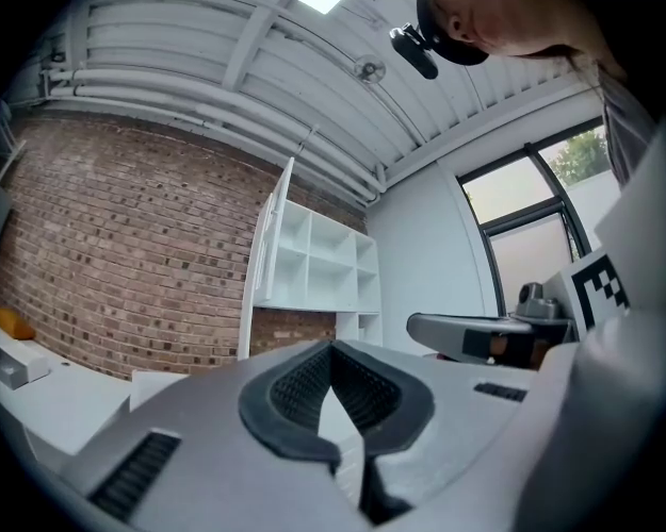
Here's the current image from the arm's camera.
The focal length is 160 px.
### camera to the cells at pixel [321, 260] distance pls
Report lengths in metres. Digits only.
1.059

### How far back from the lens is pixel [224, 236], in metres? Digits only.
0.932

